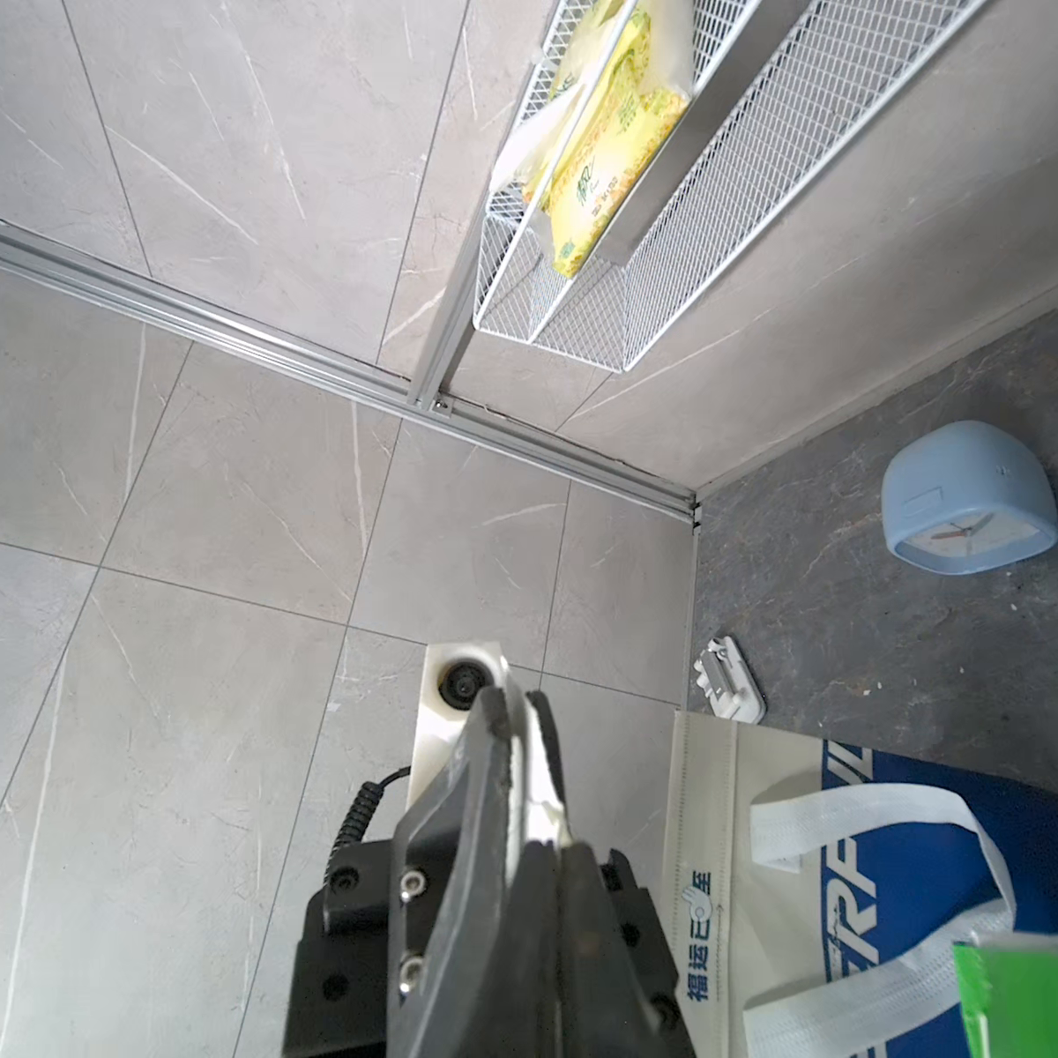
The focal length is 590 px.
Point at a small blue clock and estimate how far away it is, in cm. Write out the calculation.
Pixel: (964, 490)
Edges: (946, 426), (982, 571)
Size in the image = √((982 - 946)² + (571 - 426)²) = 149 px
Real size ≈ 10.8 cm
Depth = focal length × real size / size in the image = 590 × 10.8 / 149 = 42.8 cm
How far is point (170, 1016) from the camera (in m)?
0.547
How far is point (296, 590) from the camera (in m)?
0.682
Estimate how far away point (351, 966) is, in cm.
14.9
